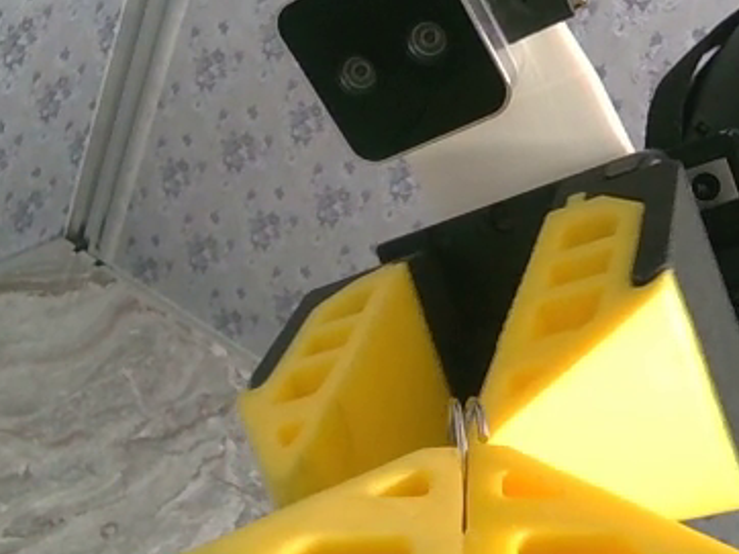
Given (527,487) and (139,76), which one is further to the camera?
(139,76)

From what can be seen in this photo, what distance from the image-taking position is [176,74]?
2.725ft

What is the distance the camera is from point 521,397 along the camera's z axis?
10.4cm

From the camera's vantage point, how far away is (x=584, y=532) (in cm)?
7.2

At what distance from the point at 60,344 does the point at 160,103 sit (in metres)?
0.265

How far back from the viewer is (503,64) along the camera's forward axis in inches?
6.56

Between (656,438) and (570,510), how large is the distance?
1.49 inches

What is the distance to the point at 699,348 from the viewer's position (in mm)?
110

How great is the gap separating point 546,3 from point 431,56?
0.088 ft

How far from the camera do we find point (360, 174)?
0.787 m

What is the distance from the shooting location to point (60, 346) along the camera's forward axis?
2.483 feet

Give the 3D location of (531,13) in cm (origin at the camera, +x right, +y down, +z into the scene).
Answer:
(3.5, -5.6, 16.4)

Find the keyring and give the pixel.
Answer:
(468,418)

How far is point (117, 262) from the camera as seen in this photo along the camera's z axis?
954mm

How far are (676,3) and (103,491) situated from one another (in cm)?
59.2

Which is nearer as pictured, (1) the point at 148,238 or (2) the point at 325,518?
(2) the point at 325,518

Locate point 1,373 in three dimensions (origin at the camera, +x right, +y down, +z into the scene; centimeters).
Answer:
(-30.5, 7.8, 71.0)

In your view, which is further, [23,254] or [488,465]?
[23,254]
